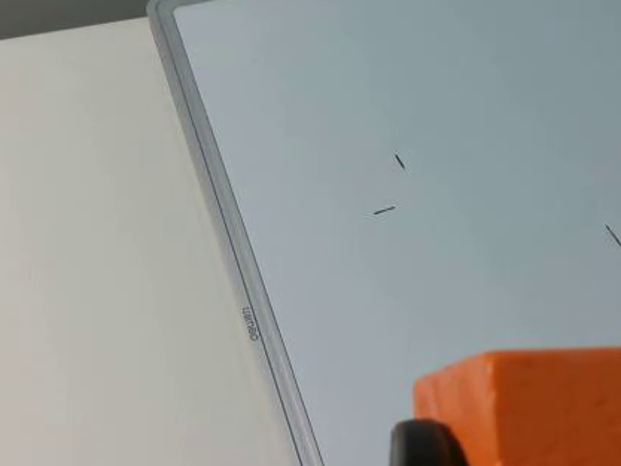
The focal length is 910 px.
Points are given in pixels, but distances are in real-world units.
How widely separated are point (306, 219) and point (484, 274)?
0.108 m

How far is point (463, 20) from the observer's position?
25.63 inches

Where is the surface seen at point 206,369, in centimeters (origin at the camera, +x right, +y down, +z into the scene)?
(-5.5, 7.2, 47.9)

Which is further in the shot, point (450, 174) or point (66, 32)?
point (66, 32)

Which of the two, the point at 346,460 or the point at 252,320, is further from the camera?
the point at 252,320

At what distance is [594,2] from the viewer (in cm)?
66.5

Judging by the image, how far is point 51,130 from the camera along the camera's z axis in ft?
1.926

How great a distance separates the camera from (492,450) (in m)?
0.104

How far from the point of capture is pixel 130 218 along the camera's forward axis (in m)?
0.542

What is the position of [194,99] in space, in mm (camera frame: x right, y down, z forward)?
(-76, -88, 599)

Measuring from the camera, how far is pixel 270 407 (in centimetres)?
46.2

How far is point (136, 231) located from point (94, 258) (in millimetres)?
29

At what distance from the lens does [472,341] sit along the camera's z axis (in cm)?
48.5

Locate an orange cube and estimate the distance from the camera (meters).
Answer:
(617, 450), 0.101 meters

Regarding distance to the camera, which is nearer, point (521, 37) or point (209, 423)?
point (209, 423)

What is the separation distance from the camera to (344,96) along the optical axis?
601 mm

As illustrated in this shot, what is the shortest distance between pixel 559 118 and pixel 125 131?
11.00 inches

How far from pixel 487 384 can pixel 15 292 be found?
1.452 feet
